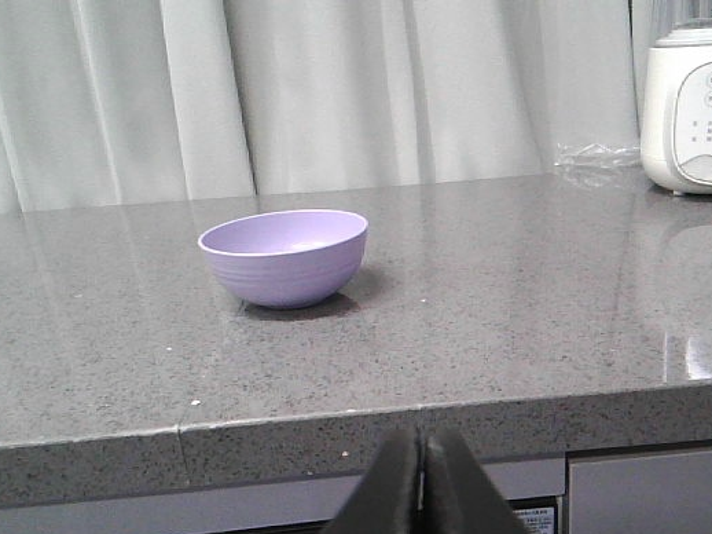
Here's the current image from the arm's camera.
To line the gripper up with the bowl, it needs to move 3.8 inches to the left.
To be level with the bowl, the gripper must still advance 14.5 inches.
